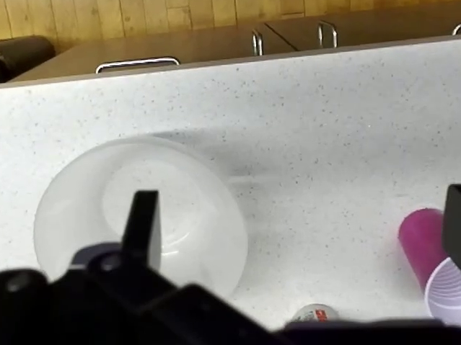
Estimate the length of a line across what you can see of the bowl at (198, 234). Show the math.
Actual size ≈ 20.6 cm
Edges: (41, 199), (245, 224)
Apparent size = √((245 − 41)² + (224 − 199)²) = 206 px
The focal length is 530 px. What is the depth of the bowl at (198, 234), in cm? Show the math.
Distance = focal length × actual size / apparent size = 530 × 20.6 / 206 = 53.0 cm
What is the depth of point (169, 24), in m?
1.37
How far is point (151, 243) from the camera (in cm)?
13.2
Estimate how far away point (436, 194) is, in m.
0.57
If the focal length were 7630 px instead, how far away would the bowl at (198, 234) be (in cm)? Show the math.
Distance = focal length × actual size / apparent size = 7630 × 20.6 / 206 = 763.0 cm
